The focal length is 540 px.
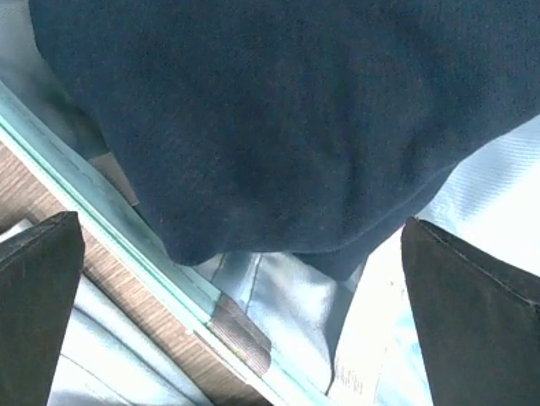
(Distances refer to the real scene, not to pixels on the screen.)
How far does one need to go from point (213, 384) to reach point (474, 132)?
0.248m

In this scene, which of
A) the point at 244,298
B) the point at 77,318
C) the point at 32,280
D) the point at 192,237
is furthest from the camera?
the point at 77,318

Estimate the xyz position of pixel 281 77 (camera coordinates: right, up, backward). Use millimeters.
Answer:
(4, 45, -191)

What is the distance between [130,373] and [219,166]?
0.663 feet

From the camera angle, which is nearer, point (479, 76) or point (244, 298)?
point (479, 76)

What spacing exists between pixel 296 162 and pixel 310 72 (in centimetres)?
3.3

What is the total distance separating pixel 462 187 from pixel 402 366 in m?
0.097

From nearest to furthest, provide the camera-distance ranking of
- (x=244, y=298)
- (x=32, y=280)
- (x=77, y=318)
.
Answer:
(x=32, y=280) < (x=244, y=298) < (x=77, y=318)

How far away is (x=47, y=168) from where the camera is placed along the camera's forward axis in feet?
0.600

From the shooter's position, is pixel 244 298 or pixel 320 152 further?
pixel 244 298

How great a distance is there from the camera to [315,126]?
19.4 cm

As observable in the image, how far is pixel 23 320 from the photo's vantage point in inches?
4.31

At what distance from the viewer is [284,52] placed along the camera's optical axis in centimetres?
19.2

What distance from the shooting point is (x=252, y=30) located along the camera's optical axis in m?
0.188

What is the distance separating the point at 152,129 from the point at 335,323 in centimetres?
13.5

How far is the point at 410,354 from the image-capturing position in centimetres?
29.2

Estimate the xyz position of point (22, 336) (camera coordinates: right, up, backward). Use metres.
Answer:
(-0.051, -0.027, -0.109)

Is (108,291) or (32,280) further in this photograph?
(108,291)

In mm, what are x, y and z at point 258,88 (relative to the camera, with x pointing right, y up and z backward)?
(-4, 41, -188)

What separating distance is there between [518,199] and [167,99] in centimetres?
19.0

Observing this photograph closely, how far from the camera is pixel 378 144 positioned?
0.646 feet

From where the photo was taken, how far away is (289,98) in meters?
0.191

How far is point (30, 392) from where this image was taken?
115 millimetres
